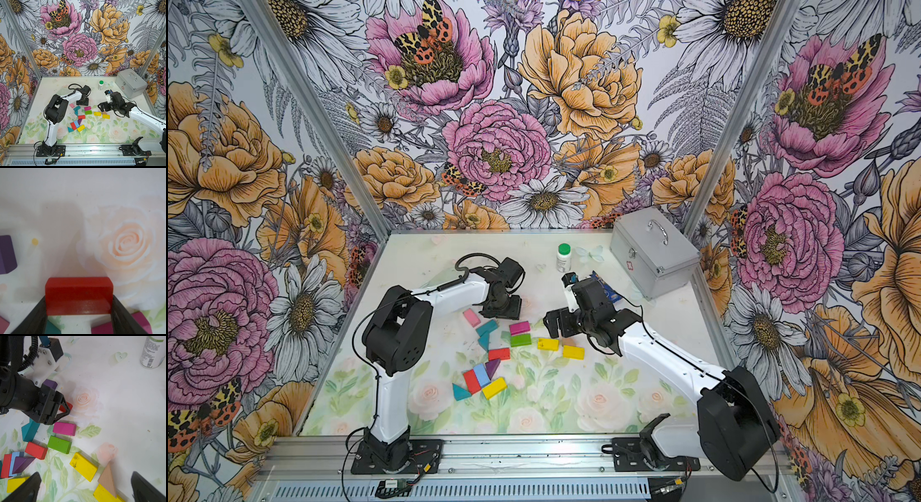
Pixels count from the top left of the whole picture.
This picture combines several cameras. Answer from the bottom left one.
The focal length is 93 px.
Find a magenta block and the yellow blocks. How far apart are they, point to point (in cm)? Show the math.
Magenta block: pixel (64, 429), depth ≈ 24.4 cm
Yellow blocks: pixel (83, 467), depth ≈ 20.5 cm
Offset in the image plane ≈ 9.2 cm
Depth offset = 24.4 - 20.5 = 3.9 cm
Total distance = √(offset in the image plane² + depth offset²) = √(9.2² + 3.9²) = 10.0 cm
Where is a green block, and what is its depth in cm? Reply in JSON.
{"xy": [59, 444], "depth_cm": 23.6}
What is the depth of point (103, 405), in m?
0.24
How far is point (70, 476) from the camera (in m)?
0.22
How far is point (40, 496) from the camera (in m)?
0.23
